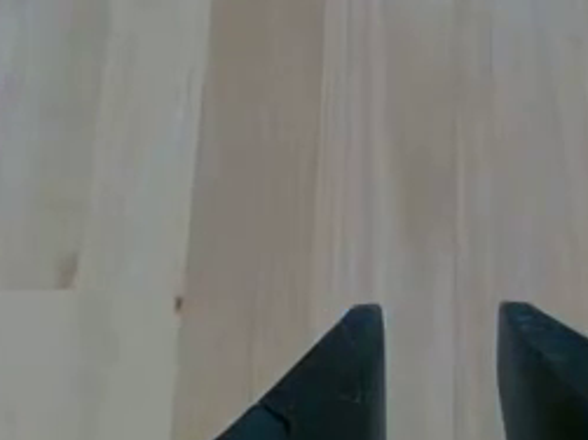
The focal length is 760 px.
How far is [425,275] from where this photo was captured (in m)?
0.227

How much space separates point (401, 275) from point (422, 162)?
36 millimetres

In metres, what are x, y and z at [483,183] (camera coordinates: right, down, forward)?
(0.058, -0.011, 0.225)

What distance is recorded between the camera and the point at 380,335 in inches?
3.86

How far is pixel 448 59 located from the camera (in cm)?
24.0

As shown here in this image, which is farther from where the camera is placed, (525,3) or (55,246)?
(55,246)

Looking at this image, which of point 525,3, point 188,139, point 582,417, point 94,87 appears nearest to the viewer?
point 582,417

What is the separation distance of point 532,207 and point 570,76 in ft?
0.138

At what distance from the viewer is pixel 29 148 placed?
0.311 meters

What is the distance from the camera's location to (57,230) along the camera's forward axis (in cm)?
29.5

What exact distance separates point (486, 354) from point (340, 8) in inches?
5.05

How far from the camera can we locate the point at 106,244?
0.283 m

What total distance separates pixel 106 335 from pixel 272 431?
0.215 metres

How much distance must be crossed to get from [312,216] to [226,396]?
0.064m

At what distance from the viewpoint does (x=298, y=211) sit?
251 mm

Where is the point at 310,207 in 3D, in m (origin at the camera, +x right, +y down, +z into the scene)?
(0.006, -0.004, 0.250)

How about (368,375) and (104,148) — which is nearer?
(368,375)

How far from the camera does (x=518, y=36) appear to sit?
231mm

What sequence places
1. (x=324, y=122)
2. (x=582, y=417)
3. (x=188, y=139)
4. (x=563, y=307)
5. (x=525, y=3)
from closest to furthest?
1. (x=582, y=417)
2. (x=563, y=307)
3. (x=525, y=3)
4. (x=324, y=122)
5. (x=188, y=139)

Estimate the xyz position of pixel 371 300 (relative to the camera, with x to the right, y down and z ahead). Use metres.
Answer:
(0.024, 0.025, 0.233)

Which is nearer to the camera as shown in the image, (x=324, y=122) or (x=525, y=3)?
(x=525, y=3)

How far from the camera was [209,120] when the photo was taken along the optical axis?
0.276 meters

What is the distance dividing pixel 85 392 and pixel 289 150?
0.109 m
